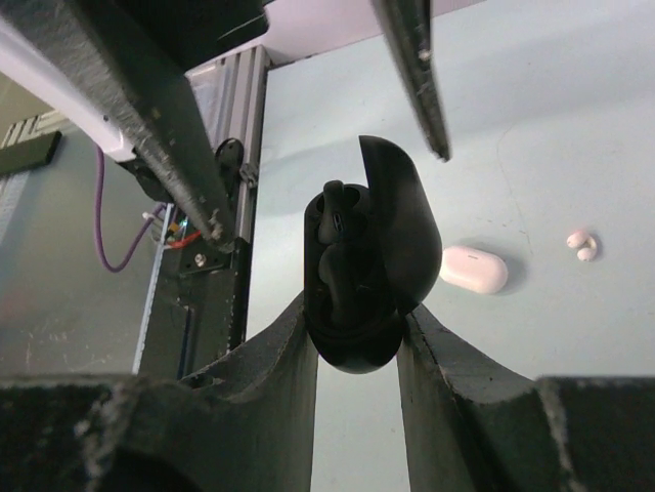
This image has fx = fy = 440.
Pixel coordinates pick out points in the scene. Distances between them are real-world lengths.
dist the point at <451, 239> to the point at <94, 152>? 65 centimetres
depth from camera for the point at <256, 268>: 53 centimetres
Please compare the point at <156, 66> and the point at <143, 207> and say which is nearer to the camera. the point at <156, 66>
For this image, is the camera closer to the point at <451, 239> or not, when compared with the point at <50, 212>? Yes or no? yes
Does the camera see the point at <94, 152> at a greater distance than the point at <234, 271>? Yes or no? yes
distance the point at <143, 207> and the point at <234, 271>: 22 centimetres
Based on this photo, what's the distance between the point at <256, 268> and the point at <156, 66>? 39 centimetres
